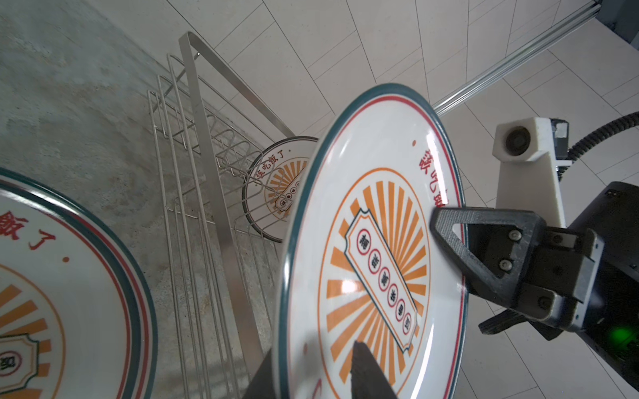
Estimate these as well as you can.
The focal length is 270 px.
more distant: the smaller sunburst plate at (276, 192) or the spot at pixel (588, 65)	the spot at pixel (588, 65)
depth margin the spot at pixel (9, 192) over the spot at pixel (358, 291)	46 millimetres
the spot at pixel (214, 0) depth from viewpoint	451 millimetres
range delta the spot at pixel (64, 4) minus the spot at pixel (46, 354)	177 millimetres
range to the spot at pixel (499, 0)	653 millimetres
